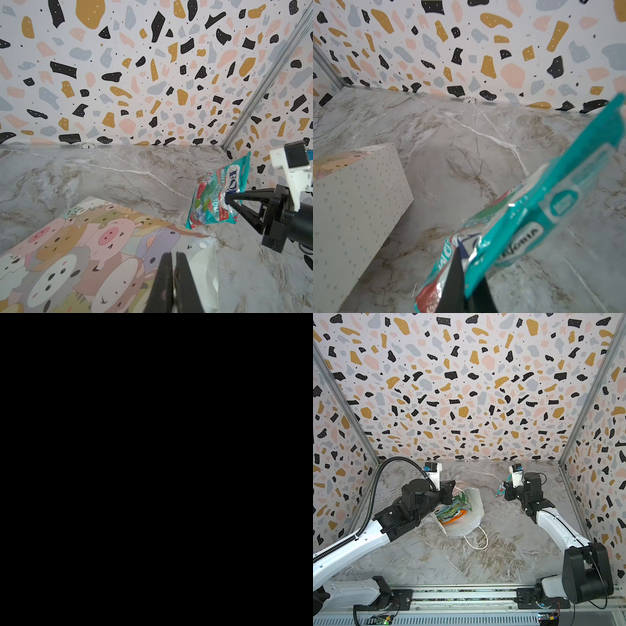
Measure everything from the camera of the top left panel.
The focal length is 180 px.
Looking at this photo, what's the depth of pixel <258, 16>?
49.5 centimeters
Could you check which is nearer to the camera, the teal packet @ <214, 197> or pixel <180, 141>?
the teal packet @ <214, 197>
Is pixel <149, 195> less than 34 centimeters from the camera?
nope
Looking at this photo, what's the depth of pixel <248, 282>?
40.9 centimeters
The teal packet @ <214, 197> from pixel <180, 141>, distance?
43.9 centimeters
